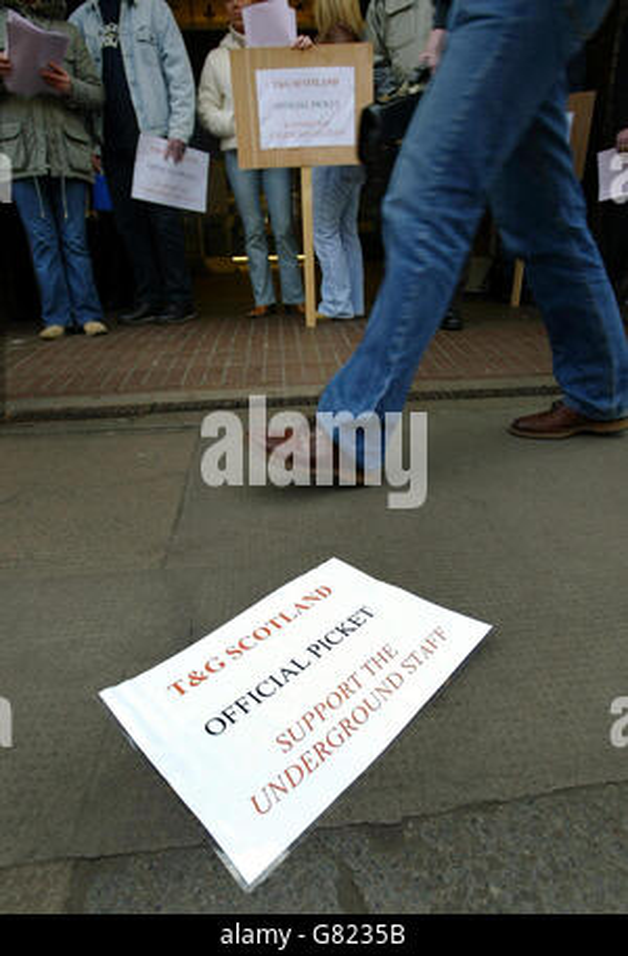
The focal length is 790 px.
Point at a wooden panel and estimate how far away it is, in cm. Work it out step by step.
Position in the image: (294, 61)
Edges: (239, 139), (371, 49)
Span in pixels = sqrt((371 - 239)^2 + (139 - 49)^2) = 160 px
True span: about 69.0 cm
Depth = focal length * true span / span in pixels = 790 * 69.0 / 160 = 340.7 cm
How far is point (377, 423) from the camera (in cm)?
189.4
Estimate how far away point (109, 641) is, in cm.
148.1
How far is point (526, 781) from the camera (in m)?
1.195
